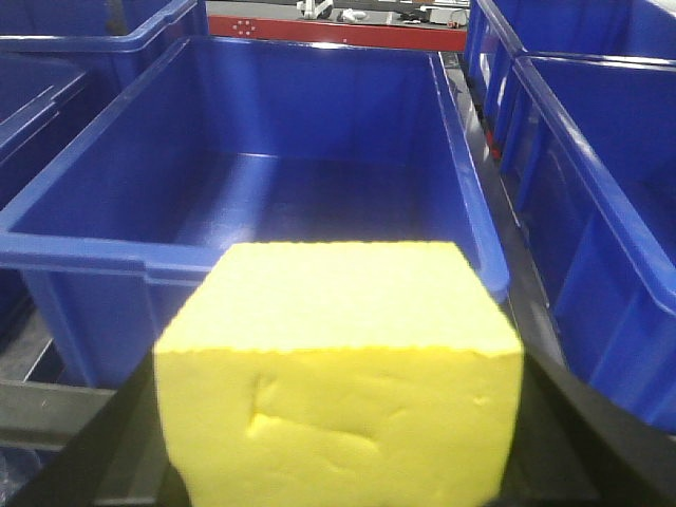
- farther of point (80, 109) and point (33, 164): Point (80, 109)
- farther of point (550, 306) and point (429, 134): Point (429, 134)
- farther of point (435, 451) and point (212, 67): Point (212, 67)
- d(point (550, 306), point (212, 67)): 21.2in
